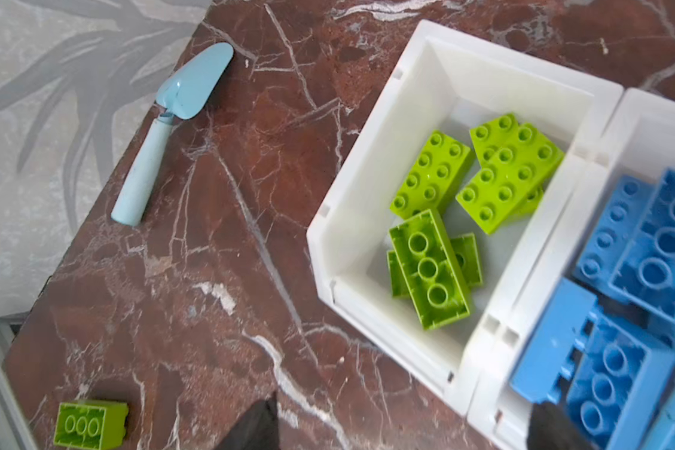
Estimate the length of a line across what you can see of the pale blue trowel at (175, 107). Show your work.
True span ~ 19.0 cm
Opposite edges: (113, 219), (210, 46)
Span in pixels = sqrt((210 - 113)**2 + (219 - 46)**2) = 198 px
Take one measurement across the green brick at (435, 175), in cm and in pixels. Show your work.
True span ~ 5.7 cm
Opposite edges: (412, 216), (456, 140)
Span in pixels = sqrt((456 - 412)**2 + (216 - 140)**2) = 88 px
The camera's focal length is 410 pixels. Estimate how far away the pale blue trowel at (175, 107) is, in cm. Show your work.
Depth = focal length * true span / span in pixels = 410 * 19.0 / 198 = 39.3 cm
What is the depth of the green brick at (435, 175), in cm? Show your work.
Depth = focal length * true span / span in pixels = 410 * 5.7 / 88 = 26.6 cm
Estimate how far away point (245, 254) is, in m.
0.357
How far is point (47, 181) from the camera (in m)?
0.479
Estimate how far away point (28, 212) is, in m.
0.479
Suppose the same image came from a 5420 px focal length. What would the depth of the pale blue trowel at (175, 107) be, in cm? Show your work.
Depth = focal length * true span / span in pixels = 5420 * 19.0 / 198 = 520.1 cm
